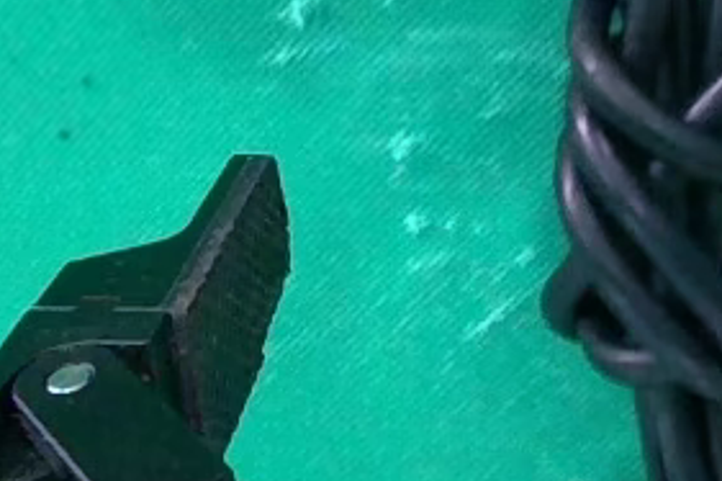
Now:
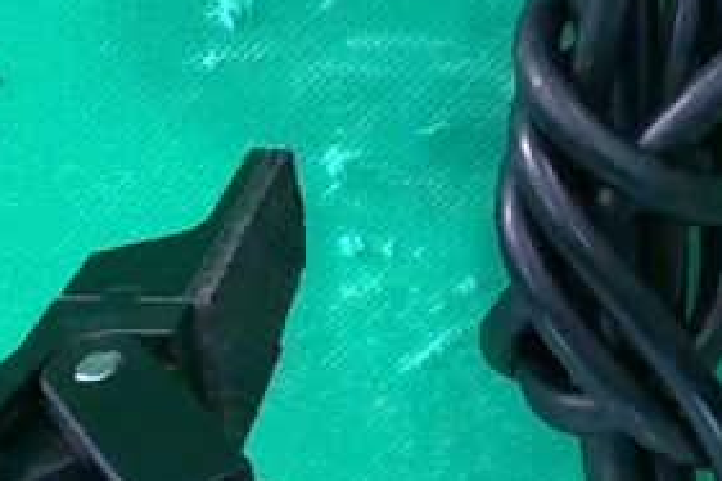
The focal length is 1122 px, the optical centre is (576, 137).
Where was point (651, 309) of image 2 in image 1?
[701, 270]
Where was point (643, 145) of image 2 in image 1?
[688, 121]
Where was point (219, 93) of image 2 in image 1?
[292, 87]
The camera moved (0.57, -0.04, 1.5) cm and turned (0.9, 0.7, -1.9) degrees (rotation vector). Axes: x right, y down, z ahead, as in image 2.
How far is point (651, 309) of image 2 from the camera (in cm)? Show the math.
Match in image 1: (701, 270)
Lens distortion: small
With the camera's turn undone = (701, 270) rotated by (-0.9, -0.7, 1.9) degrees = (683, 292)
Disparity in x = 683 − 651 = 32 px
Pixels from centre = 683 − 576 = 107 px
Depth = (focal length × move right − pixels from centre × move ahead) ÷ disparity = (1122 × 0.57 − 107 × 1.5) ÷ 32 = (639.54 − 160.5) ÷ 32 = 479.04 ÷ 32 = 15.0 cm
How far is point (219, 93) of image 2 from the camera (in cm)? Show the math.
Match in image 1: (292, 87)
Lens distortion: small
With the camera's turn undone = (292, 87) rotated by (-0.9, -0.7, 1.9) degrees = (279, 95)
Disparity in x = 279 − 219 = 60 px
Pixels from centre = 279 − 576 = -297 px
Depth = (focal length × move right − pixels from centre × move ahead) ÷ disparity = (1122 × 0.57 − (-297) × 1.5) ÷ 60 = (639.54 − (-445.5)) ÷ 60 = 1085.04 ÷ 60 = 18.1 cm
